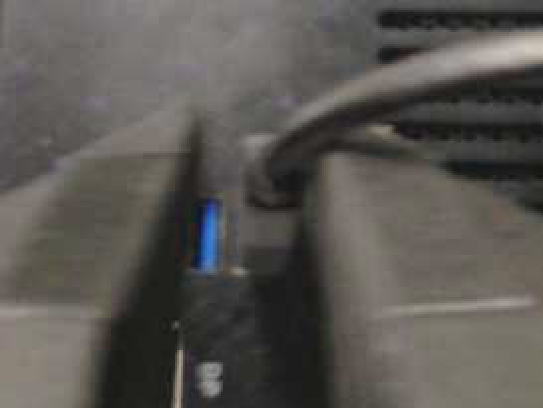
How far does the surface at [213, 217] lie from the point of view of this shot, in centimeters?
21.9
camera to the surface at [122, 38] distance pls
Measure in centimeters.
22.3
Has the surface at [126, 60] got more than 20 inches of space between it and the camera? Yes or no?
no
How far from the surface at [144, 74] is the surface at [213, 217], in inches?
1.1
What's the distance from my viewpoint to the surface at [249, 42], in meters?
0.223
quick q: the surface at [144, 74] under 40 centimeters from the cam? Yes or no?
yes
